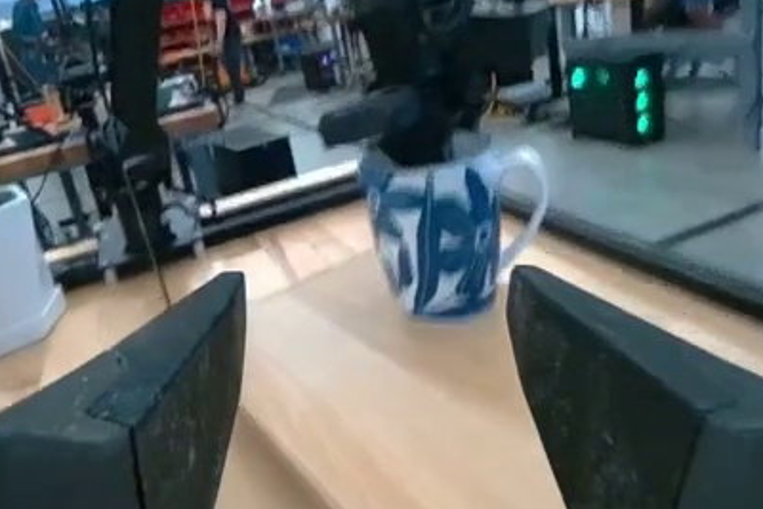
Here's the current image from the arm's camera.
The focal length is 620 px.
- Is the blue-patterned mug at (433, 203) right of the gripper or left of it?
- right
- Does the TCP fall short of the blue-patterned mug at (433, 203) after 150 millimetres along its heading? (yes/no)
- yes
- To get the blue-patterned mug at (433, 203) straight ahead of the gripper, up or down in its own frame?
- down
